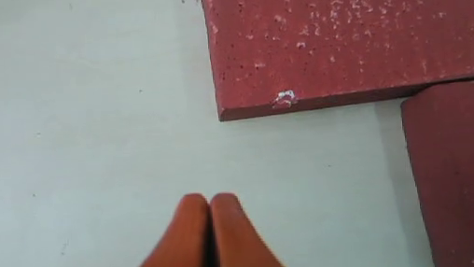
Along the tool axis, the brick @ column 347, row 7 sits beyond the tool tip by 19 centimeters.
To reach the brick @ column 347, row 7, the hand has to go right.
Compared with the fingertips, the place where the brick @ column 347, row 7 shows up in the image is higher.
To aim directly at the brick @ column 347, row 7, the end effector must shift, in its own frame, up.
